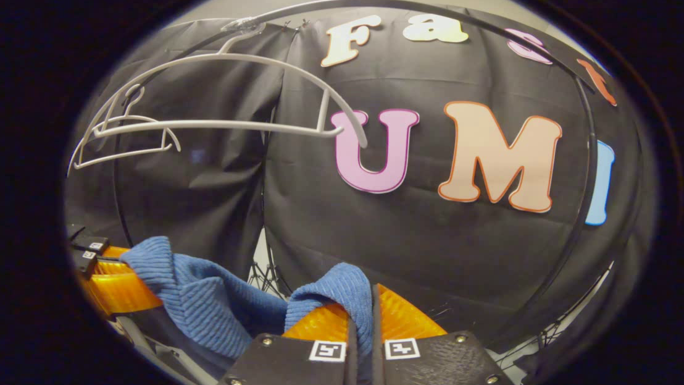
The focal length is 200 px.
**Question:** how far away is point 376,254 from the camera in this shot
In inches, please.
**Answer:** around 26.1 inches

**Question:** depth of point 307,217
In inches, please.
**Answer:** around 32.3 inches

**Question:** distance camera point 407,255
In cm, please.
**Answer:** around 60.2 centimetres

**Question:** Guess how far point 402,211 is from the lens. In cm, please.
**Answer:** around 59.8 centimetres

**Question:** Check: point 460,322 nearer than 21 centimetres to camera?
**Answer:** no

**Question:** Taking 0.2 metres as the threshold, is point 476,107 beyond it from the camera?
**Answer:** yes

